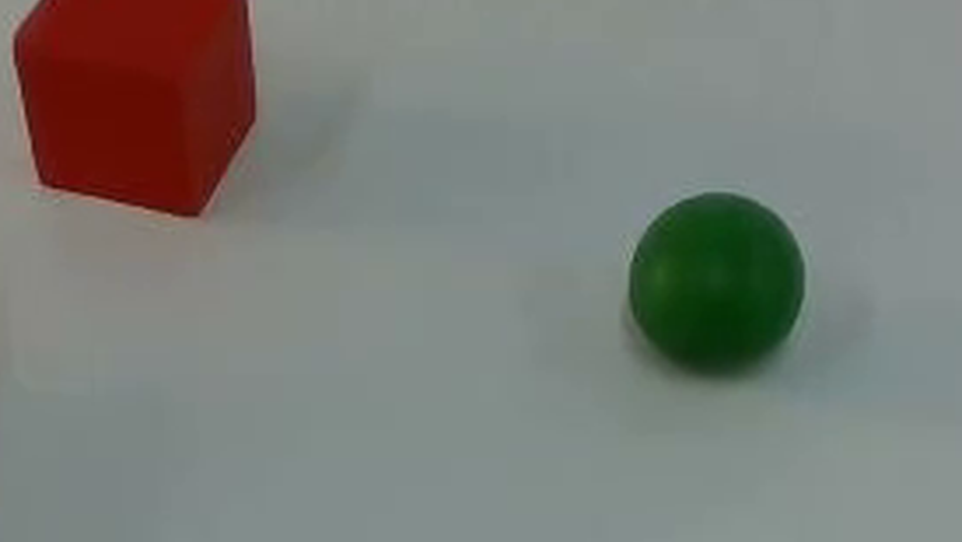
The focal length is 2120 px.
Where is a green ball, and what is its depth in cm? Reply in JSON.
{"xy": [718, 281], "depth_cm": 51.3}
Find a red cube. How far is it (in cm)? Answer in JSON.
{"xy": [138, 75], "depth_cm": 54.8}
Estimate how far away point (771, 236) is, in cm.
51.7
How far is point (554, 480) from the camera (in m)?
0.514
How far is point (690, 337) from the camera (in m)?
0.523
